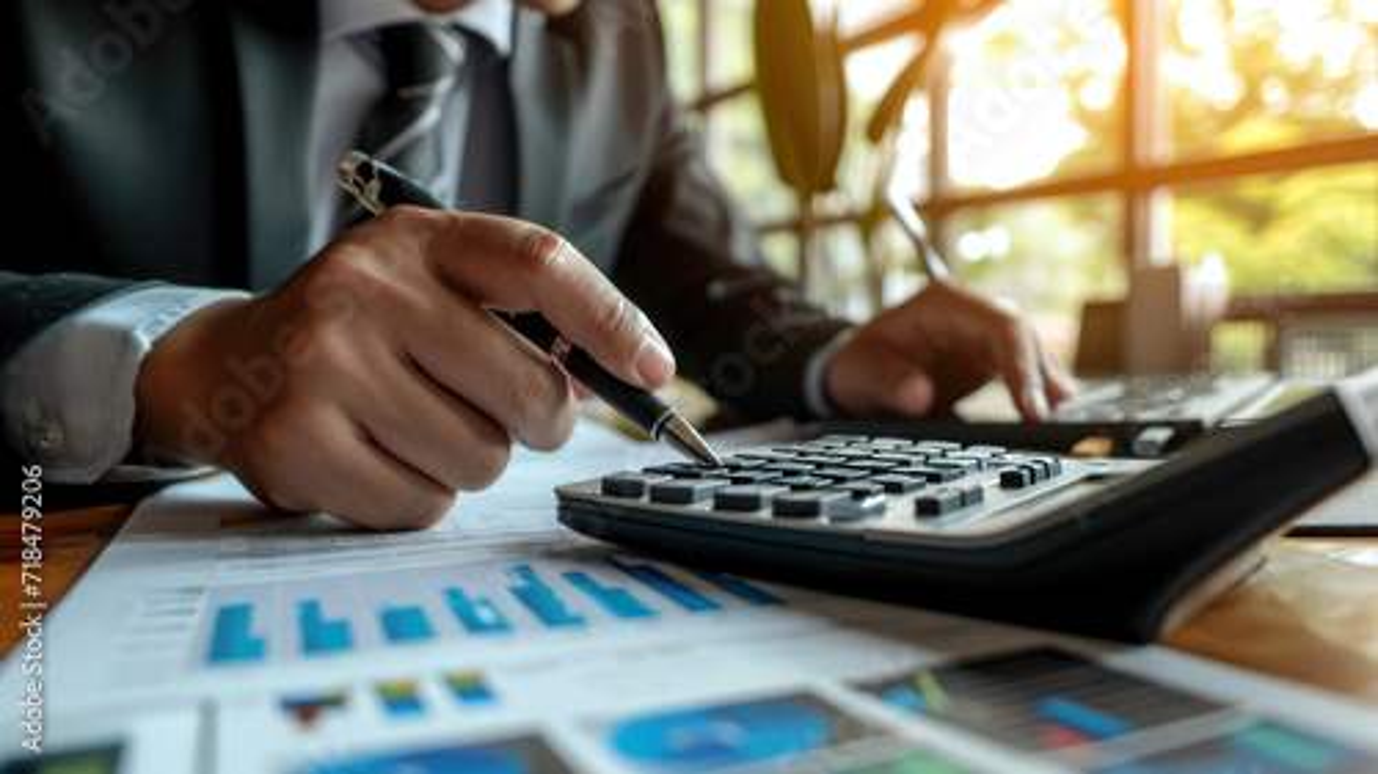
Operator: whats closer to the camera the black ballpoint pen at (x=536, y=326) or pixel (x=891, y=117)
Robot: The black ballpoint pen at (x=536, y=326)
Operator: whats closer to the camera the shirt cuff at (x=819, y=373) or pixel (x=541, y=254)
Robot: Pixel (x=541, y=254)
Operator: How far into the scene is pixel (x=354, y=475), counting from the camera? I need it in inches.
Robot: 11.9 inches
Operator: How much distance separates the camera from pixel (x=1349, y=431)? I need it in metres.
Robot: 0.216 metres
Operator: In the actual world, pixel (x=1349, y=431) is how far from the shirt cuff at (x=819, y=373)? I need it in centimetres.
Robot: 33.3 centimetres
